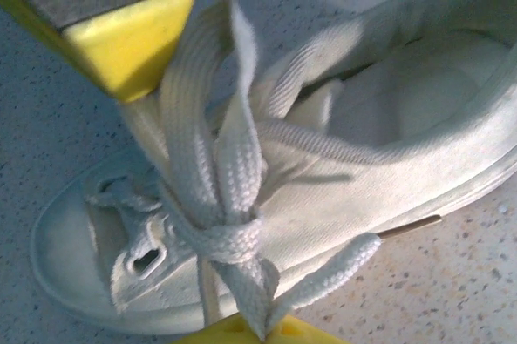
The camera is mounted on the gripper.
Q1. Tap the sneaker @ column 390, row 149 on its left side, camera view. Does the sneaker @ column 390, row 149 end up closer or farther, relative to the tight knot @ column 230, row 240? Return JSON.
A1. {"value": "farther"}

Q2. In Hebrew reading order, which of the sneaker @ column 390, row 149 or the tight knot @ column 230, row 240 would be read first? Return JSON.
A2. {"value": "the sneaker"}

